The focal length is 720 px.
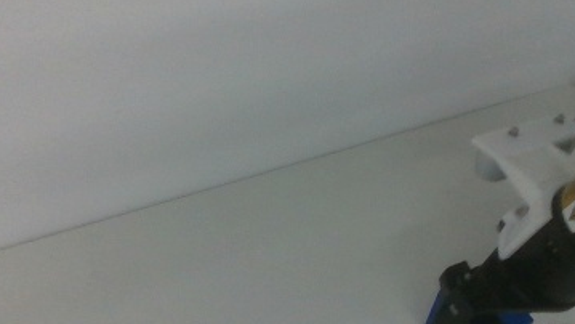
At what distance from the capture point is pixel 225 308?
603mm

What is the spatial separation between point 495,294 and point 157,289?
28.7cm

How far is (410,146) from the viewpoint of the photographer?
0.789 metres

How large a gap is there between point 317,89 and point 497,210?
216 millimetres

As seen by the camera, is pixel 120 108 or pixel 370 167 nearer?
pixel 120 108

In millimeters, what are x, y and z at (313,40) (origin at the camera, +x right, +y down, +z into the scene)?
(23, -107, 649)

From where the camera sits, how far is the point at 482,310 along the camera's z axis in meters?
0.466

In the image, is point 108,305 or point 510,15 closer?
point 108,305

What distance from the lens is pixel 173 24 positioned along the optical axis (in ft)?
1.850

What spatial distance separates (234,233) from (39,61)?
0.777 feet

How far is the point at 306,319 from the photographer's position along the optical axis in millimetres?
599

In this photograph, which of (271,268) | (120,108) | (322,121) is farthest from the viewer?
(322,121)

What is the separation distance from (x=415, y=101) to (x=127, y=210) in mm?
326

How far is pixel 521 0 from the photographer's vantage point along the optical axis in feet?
2.514

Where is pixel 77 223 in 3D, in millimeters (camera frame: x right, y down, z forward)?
(-187, 55, 646)

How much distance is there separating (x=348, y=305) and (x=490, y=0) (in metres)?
0.346

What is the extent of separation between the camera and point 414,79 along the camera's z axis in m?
0.755

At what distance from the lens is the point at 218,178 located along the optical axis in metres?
0.701

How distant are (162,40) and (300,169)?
0.233 metres

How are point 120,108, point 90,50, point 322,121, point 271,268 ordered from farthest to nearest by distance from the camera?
point 322,121, point 271,268, point 120,108, point 90,50

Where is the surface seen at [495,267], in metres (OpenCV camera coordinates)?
(0.134, 0.068, 0.465)

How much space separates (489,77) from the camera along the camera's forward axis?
2.696ft

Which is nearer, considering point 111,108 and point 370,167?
point 111,108
